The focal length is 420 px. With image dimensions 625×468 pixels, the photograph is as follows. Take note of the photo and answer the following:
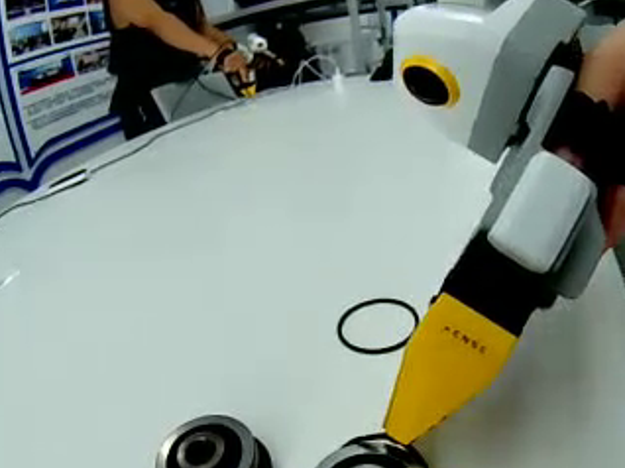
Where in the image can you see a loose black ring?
(380, 327)

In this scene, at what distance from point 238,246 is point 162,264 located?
0.07 m

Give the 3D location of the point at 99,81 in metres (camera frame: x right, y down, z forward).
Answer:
(-1.306, -0.956, 2.184)

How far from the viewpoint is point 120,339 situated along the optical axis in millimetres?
246

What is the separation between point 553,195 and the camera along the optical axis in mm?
98

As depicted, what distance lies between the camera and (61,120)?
2.01 m

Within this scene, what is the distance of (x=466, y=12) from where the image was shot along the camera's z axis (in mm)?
134

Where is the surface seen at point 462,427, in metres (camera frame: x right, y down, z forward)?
(0.059, 0.076, 0.143)

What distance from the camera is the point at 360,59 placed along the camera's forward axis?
7.647ft

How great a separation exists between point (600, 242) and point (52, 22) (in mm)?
2625

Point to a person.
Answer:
[158, 14]

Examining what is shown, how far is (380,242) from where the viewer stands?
0.963 feet

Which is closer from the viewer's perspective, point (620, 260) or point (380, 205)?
point (620, 260)

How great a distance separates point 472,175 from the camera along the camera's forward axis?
1.283 ft

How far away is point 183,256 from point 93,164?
0.82 meters

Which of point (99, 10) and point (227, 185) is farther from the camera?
point (99, 10)

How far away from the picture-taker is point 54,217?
59.7 cm

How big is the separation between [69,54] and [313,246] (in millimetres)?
2434

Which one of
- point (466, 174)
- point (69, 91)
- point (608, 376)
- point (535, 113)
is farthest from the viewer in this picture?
point (69, 91)
